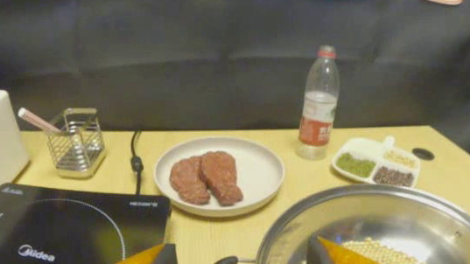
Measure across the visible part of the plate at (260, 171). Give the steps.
Physical size: about 21.3 cm
Edge pixels: (154, 177), (283, 177)
Size in pixels = 283 - 154 = 129 px
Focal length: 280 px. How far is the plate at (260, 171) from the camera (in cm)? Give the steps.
Depth = focal length * physical size / size in pixels = 280 * 21.3 / 129 = 46.2 cm
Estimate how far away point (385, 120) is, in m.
0.654
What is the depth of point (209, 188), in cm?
42.6
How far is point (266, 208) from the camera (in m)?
0.399
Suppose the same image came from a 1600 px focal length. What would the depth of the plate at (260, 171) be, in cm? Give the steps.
Depth = focal length * physical size / size in pixels = 1600 * 21.3 / 129 = 264.2 cm
